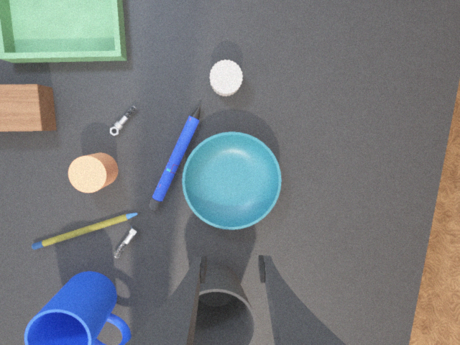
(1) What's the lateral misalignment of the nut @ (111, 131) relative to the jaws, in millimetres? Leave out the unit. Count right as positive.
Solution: -142
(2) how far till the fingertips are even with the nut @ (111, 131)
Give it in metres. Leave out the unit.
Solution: 0.226
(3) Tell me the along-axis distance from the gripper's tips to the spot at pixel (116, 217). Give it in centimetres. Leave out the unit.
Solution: 20.8
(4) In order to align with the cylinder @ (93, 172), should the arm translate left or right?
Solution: left
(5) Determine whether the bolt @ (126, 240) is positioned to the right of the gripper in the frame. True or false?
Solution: False
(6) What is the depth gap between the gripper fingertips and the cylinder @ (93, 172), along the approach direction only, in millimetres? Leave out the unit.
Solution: 182
